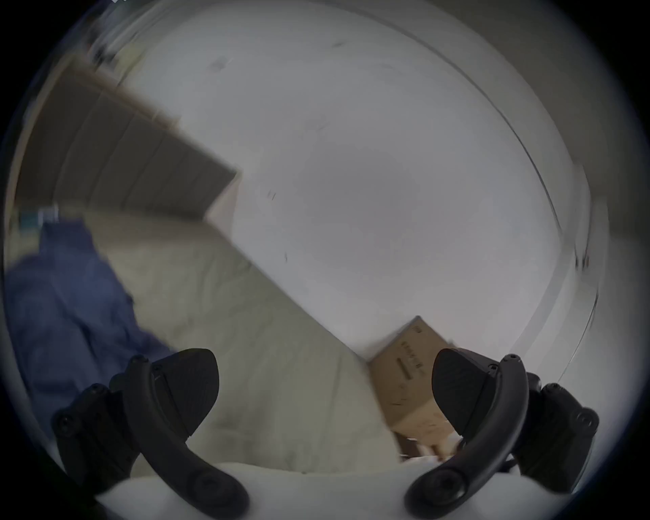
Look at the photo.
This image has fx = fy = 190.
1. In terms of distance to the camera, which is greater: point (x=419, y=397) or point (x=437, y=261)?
Point (x=437, y=261)
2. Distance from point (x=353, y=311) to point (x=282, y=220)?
About 723 mm
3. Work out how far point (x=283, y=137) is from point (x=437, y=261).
About 1298 mm
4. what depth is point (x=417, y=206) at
About 1115 mm
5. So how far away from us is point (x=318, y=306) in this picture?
About 1181 mm
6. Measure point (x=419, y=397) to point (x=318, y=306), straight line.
About 786 mm
